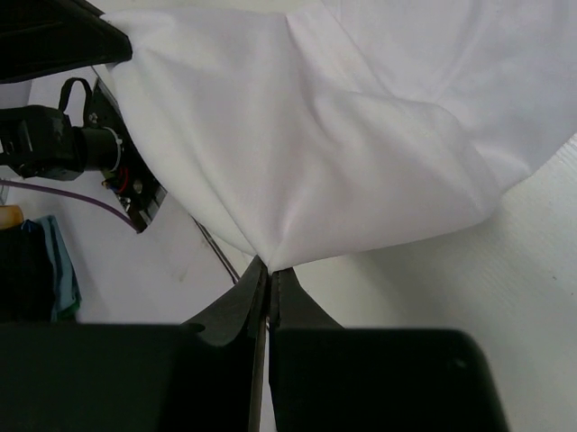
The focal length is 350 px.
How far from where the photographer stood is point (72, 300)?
27.74 inches

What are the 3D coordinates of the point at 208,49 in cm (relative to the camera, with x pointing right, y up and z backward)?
(-4.5, 9.6, -19.5)

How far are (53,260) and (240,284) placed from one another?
0.766 meters

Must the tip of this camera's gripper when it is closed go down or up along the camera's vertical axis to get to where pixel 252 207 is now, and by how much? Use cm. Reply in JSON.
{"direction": "up", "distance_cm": 2.2}

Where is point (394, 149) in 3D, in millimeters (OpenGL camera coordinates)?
(61, 41, -203)

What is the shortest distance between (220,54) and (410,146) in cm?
12.1

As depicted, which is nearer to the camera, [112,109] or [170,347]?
[170,347]

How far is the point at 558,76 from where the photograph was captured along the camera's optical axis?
228mm

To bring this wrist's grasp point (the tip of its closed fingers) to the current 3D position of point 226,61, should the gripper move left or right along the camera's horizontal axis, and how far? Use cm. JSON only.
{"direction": "left", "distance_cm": 2.8}

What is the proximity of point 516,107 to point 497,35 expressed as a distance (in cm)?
5.2

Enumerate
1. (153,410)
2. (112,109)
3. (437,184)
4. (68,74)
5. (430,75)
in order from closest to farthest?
(153,410) → (437,184) → (430,75) → (112,109) → (68,74)

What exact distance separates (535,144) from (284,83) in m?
0.180

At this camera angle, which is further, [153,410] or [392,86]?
[392,86]

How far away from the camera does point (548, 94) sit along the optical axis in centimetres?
23.2

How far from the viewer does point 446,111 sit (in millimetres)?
261

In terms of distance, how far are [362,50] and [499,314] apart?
0.236 meters

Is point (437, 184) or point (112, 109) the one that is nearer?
point (437, 184)

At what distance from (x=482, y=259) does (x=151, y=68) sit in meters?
0.264

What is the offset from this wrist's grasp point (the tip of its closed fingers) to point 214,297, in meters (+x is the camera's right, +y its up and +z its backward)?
(-0.089, -0.081, -0.303)

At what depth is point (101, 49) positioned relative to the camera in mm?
207

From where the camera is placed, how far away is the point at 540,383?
259mm

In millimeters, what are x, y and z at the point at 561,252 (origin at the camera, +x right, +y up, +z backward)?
(188, -21, -240)

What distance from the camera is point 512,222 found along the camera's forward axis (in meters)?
0.255

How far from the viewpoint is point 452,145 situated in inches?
9.18

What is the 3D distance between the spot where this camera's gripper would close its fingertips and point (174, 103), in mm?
93

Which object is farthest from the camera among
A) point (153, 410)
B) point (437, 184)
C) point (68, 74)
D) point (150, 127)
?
point (68, 74)

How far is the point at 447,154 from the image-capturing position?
0.212m
